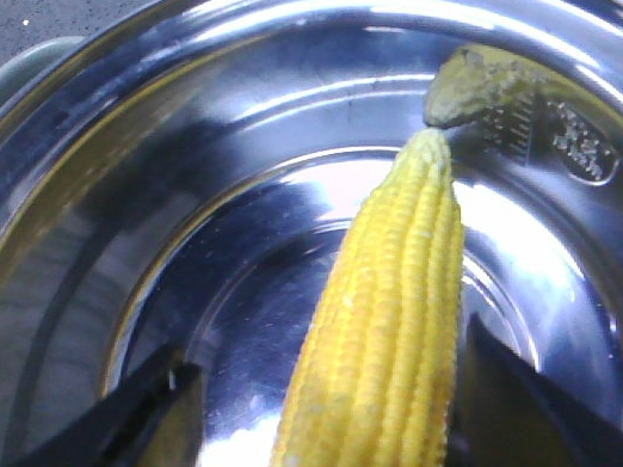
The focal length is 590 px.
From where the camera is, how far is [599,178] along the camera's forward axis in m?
0.172

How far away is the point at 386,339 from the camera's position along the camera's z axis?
4.65 inches

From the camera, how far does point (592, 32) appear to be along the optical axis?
0.513 feet

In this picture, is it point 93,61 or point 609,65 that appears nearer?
point 609,65

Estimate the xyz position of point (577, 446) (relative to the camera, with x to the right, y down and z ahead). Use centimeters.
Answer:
(3.3, 2.7, 7.5)

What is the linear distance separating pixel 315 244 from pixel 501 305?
0.078 meters

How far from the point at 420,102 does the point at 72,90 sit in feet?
0.378

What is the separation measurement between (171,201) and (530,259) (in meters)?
0.133

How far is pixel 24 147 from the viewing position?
0.185m

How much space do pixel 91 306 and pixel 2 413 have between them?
0.144ft

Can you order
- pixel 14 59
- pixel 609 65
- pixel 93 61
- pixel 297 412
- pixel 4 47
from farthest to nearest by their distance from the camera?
pixel 4 47, pixel 14 59, pixel 93 61, pixel 609 65, pixel 297 412

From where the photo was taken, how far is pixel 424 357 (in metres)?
0.118

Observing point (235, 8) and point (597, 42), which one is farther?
point (235, 8)

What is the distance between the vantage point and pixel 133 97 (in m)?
0.195

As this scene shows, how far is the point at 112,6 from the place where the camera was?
1.346ft

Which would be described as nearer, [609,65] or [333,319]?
[333,319]

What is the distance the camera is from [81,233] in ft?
0.669

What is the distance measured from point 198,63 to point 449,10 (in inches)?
3.24

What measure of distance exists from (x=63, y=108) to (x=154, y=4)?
44mm

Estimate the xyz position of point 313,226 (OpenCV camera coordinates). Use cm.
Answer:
(0.1, -0.3, 24.6)

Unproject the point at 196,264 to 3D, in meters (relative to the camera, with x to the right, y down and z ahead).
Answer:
(-0.047, 0.013, 0.238)

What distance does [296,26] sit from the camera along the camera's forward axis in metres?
0.190

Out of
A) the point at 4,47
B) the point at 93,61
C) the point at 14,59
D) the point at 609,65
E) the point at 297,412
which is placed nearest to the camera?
the point at 297,412
